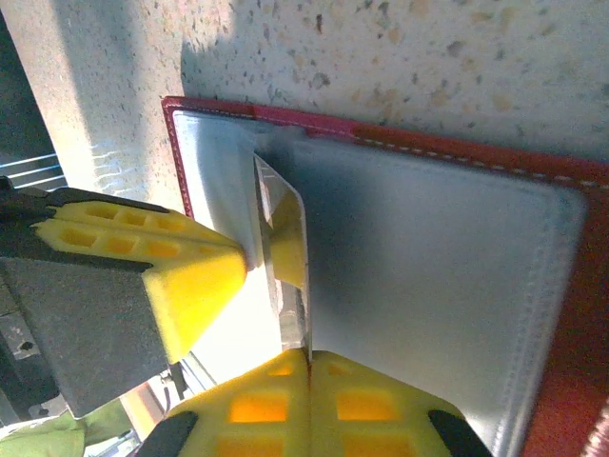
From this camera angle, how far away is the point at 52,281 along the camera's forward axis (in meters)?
0.097

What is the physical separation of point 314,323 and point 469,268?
0.062 meters

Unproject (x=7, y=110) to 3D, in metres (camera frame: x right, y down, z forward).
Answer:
(-0.427, -0.174, 0.527)

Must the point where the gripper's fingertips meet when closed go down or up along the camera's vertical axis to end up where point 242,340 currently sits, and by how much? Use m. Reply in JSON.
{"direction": "down", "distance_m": 0.022}

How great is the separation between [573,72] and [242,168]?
0.092m

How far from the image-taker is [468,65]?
0.200 feet

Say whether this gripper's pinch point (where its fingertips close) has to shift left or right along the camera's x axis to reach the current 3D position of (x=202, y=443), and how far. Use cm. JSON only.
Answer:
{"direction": "left", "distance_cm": 1.7}

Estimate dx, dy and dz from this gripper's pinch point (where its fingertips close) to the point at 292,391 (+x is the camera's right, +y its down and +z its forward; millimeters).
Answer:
(-4, -5, -23)

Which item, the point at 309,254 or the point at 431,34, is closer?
the point at 431,34

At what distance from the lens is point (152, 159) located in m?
0.204

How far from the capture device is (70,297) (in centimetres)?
10.0

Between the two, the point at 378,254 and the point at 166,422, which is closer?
the point at 166,422

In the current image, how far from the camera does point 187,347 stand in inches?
4.65

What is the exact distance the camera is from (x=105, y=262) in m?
0.102

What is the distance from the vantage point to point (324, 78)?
86 millimetres

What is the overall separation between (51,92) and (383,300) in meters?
0.424

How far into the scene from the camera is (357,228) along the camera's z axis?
0.304 feet

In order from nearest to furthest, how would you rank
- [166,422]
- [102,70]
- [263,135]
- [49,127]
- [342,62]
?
1. [166,422]
2. [342,62]
3. [263,135]
4. [102,70]
5. [49,127]

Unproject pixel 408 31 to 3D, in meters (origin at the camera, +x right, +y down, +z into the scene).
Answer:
(0.019, -0.036, 0.067)

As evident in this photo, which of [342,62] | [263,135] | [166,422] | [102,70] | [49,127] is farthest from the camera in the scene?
[49,127]

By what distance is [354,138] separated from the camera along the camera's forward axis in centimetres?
8.5

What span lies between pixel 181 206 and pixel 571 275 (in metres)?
0.175

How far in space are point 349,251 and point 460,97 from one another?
0.047m

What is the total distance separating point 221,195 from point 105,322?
6.1 centimetres

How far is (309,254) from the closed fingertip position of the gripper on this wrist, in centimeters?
3.4

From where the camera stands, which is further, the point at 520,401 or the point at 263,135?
the point at 263,135

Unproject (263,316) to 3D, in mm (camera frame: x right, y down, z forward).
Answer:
(-19, 36, 161)
